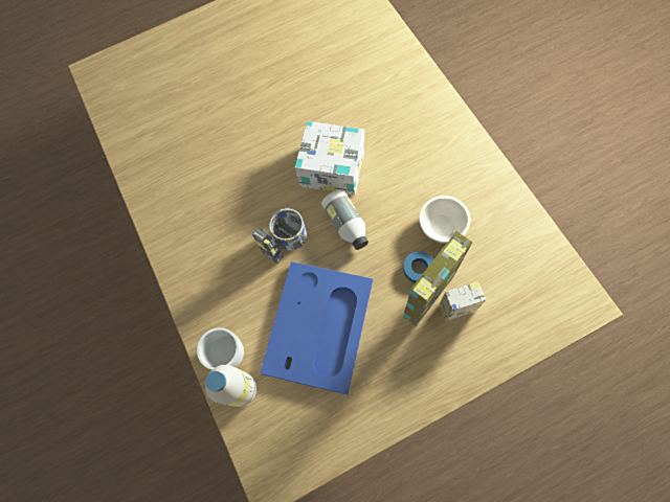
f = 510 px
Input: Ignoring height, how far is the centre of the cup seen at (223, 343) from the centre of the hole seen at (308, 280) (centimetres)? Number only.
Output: 20
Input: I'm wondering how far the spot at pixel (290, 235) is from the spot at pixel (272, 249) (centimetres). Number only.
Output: 10
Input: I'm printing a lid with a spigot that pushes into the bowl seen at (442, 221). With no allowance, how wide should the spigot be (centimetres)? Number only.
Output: 9
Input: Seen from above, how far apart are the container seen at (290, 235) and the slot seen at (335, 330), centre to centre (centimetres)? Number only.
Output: 22
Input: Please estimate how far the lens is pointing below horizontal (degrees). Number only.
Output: 70
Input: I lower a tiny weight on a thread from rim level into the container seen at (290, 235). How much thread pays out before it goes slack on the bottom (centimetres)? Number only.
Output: 6
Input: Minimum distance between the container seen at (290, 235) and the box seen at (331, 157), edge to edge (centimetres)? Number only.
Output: 8
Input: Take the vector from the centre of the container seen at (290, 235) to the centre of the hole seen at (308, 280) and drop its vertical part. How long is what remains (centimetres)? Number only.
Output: 11
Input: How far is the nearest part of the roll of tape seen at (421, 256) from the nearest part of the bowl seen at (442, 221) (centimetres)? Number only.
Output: 3
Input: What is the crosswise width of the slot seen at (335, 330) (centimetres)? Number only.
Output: 5
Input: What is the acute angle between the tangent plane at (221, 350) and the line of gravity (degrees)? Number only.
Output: 90
